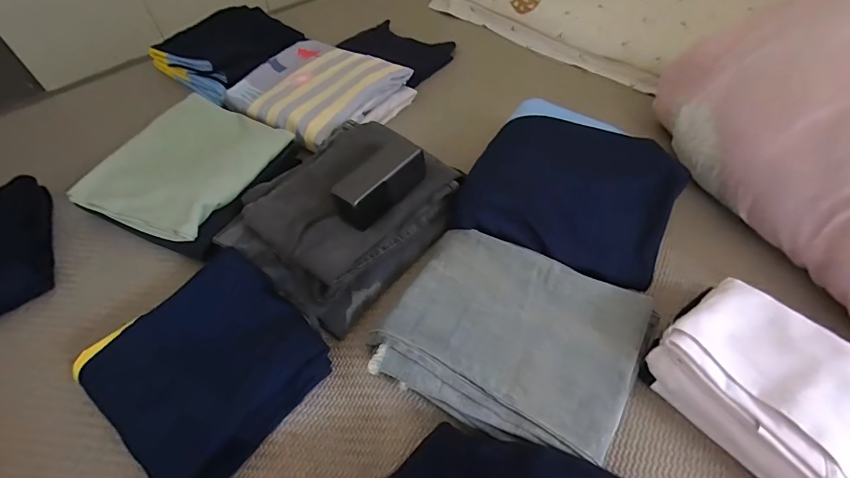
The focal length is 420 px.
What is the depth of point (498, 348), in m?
0.446
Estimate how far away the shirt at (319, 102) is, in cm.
79.8
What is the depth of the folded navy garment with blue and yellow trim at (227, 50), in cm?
93.0
